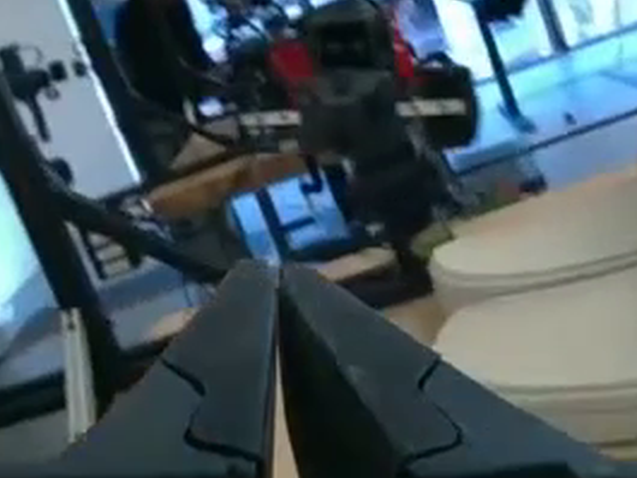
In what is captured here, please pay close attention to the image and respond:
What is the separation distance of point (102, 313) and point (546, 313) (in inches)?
23.87

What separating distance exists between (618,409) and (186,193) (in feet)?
5.329

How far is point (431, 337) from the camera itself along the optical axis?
2.439 feet

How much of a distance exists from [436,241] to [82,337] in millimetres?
383

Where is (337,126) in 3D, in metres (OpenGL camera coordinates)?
(0.013, 0.083, -0.572)

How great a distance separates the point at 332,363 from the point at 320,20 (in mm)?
620

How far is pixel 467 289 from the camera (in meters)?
0.383

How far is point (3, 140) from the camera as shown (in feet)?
2.505

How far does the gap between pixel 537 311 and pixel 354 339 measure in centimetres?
27.4

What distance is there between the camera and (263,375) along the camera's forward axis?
7.4 cm

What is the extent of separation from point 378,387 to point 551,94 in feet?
15.318

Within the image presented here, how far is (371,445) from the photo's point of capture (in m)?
0.068

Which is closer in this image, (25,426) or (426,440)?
(426,440)

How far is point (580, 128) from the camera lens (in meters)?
3.872

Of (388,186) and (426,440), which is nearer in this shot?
(426,440)

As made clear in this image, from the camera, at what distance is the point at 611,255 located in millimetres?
367

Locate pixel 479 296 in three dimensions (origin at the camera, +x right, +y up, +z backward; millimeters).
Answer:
(73, -26, -379)

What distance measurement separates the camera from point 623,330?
31.1cm

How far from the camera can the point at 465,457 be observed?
0.061 meters

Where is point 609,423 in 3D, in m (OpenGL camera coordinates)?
(0.097, -0.062, -0.288)
